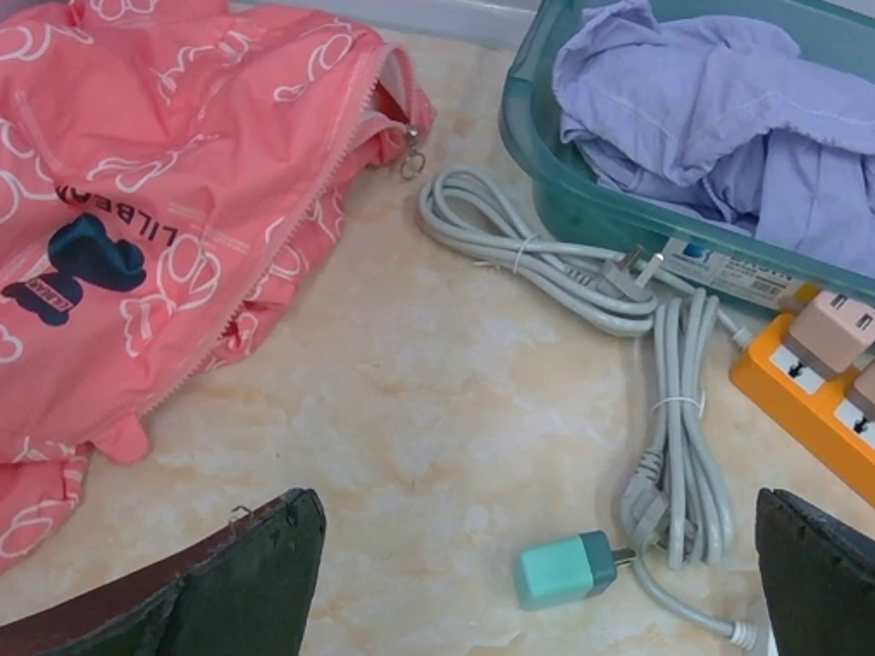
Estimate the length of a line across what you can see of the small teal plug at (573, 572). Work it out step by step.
True size ≈ 2.9 cm
Opposite edges: (564, 539), (580, 598)
Size in pixels = √((580 - 564)² + (598 - 539)²) = 61 px
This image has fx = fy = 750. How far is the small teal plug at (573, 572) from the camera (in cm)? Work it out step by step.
Distance from the camera = focal length · true size / size in pixels = 750 · 2.9 / 61 = 35.7 cm
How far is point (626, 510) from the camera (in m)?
0.394
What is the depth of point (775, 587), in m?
0.137
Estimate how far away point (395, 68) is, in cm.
44.3
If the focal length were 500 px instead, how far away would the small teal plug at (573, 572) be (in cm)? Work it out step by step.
Distance from the camera = focal length · true size / size in pixels = 500 · 2.9 / 61 = 23.8 cm
